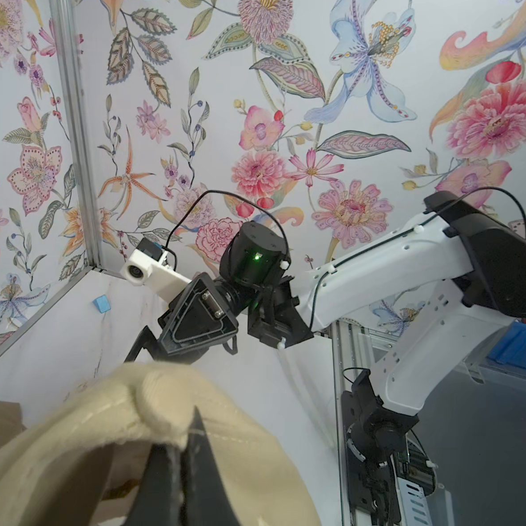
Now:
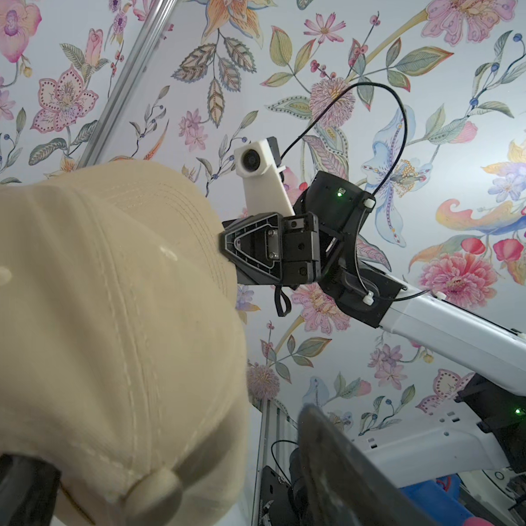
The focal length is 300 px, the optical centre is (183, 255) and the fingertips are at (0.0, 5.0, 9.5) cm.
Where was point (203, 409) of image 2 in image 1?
out of view
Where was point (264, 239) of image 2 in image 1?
[201, 305]
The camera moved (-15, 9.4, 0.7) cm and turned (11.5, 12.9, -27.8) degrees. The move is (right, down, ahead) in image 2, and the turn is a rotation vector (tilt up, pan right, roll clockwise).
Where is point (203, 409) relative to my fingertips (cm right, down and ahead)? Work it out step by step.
Same point in image 1: out of view, so can't triangulate
Estimated depth: about 8.6 cm
Right of the camera: about 0.6 cm
Down from the camera: about 4.2 cm
From the fingertips = (right, down, depth) - fingertips = (0.6, 4.2, 8.6) - (0.0, 5.0, 9.5) = (0.6, -0.8, -0.9) cm
Would the fingertips close on that exact spot? maybe
